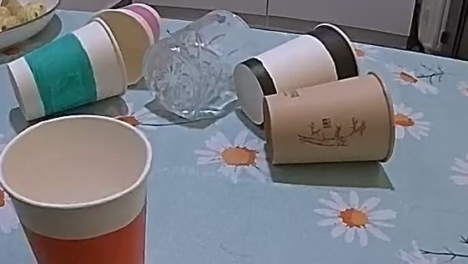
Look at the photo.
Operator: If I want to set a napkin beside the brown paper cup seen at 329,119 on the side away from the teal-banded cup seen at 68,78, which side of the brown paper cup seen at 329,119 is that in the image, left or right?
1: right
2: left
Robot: 1: right
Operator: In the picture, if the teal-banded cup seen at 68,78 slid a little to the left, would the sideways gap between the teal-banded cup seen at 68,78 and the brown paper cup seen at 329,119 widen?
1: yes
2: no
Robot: 1: yes
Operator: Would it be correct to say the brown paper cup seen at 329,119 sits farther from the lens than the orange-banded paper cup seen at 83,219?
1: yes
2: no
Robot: 1: yes
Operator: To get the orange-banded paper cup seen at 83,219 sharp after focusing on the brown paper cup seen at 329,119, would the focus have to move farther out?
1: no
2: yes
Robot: 1: no
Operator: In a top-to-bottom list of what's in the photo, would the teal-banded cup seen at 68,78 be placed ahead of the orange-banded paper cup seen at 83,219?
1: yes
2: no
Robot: 1: yes
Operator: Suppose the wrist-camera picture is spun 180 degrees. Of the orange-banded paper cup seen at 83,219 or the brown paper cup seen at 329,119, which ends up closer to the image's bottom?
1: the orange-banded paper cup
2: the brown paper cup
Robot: 2: the brown paper cup
